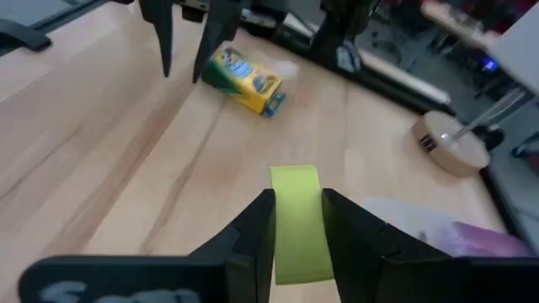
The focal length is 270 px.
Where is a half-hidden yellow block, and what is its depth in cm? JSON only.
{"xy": [301, 252], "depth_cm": 9.1}
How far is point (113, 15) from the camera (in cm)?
39.6
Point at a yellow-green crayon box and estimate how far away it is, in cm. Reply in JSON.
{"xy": [238, 77], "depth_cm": 37.2}
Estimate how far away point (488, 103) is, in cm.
337.5
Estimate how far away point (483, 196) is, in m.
0.474
